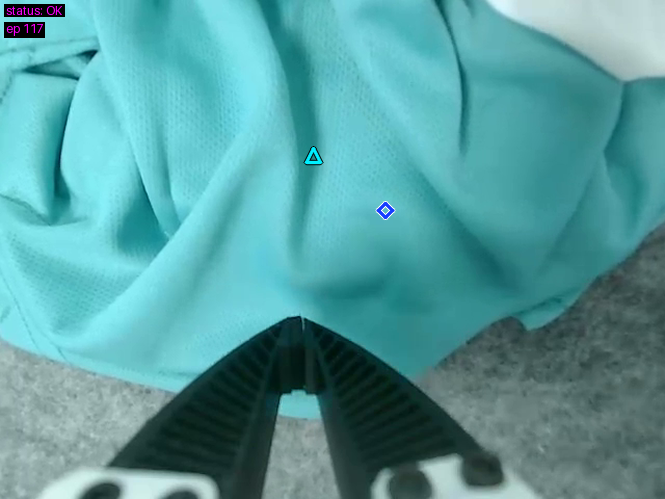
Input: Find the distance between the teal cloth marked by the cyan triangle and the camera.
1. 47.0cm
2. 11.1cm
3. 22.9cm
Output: 2.
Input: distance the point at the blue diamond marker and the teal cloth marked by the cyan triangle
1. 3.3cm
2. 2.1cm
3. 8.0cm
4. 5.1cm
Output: 2.
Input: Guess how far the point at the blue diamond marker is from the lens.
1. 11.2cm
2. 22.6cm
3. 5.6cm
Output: 1.
